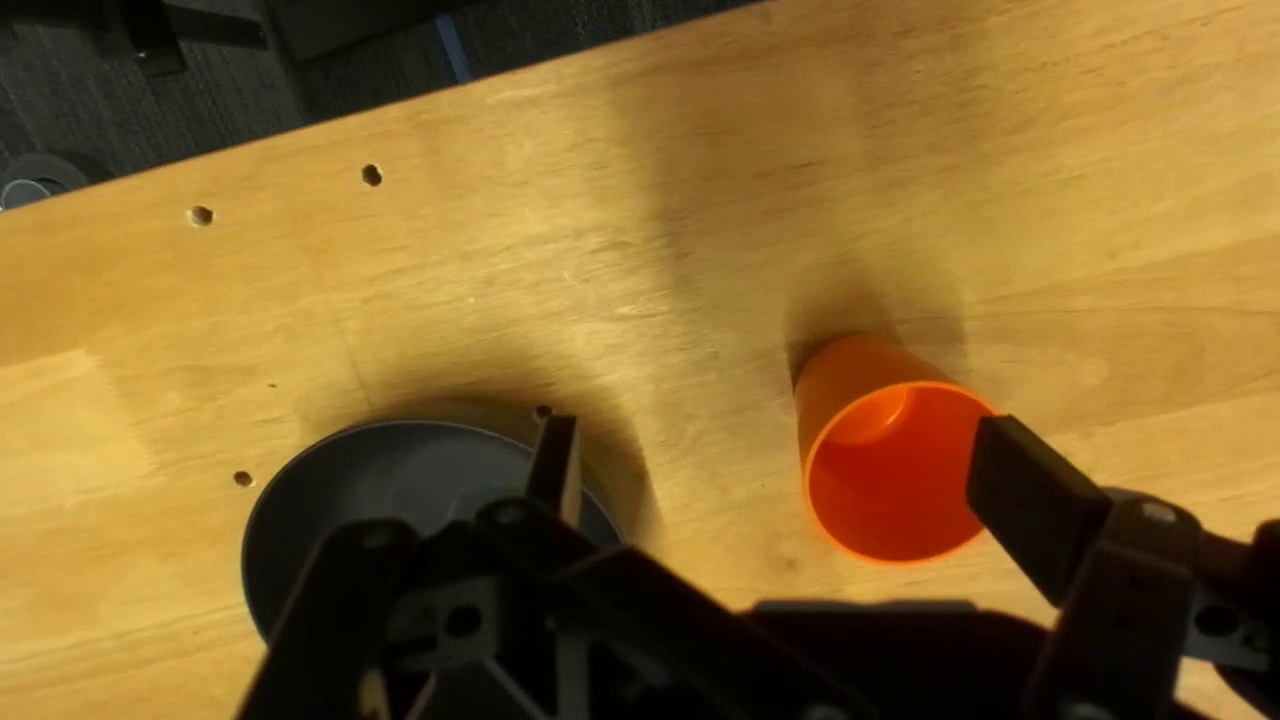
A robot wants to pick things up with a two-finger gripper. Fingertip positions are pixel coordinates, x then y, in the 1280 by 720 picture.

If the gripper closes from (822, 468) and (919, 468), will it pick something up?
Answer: No

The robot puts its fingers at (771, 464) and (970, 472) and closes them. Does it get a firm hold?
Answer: Yes

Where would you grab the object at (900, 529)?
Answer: [[784, 501], [992, 395]]

